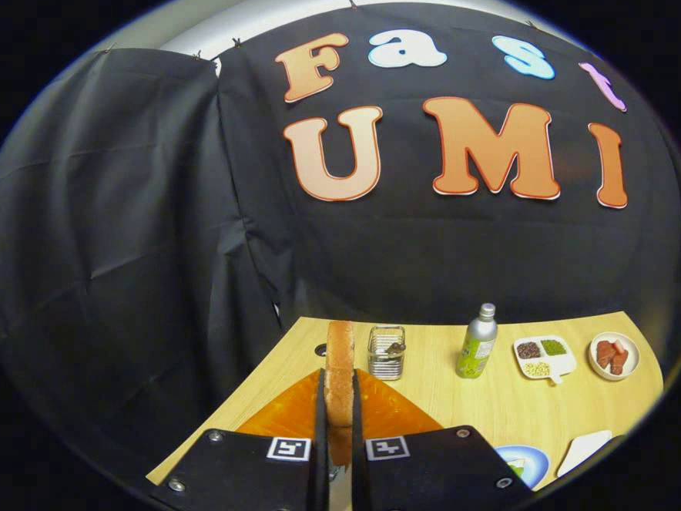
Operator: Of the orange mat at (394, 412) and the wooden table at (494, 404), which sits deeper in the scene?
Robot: wooden table
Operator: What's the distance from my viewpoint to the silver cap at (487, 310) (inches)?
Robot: 15.0
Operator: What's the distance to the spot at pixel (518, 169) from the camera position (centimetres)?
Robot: 49.2
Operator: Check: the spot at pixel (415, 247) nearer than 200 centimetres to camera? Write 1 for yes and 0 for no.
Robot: 1
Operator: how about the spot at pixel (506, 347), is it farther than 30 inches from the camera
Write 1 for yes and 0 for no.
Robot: 0
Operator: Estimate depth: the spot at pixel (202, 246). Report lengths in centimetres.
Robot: 74.5
